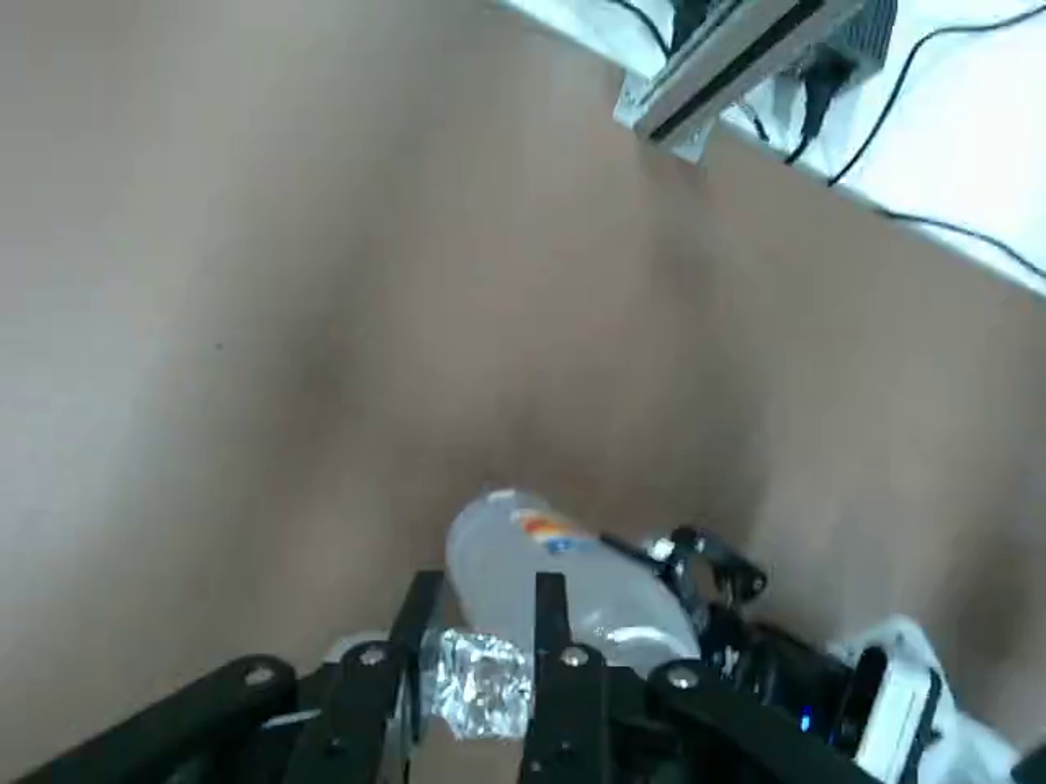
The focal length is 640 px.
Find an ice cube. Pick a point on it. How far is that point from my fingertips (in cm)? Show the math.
Where the fingertips would meet: pixel (492, 606), depth: about 15.6 cm
Ice cube: pixel (478, 683), depth: about 14.7 cm
Ahead = object depth - fingertip depth = 14.7 - 15.6 = -0.9 cm
Right of the fingertips: about -0.3 cm
Down from the fingertips: about 1.5 cm
Straight-line distance = sqrt(ahead^2 + right^2 + down^2) = sqrt((-0.9)^2 + (-0.3)^2 + 1.5^2) = 1.8 cm
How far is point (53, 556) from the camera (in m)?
0.40
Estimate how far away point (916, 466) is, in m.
0.56
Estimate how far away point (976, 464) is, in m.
0.58
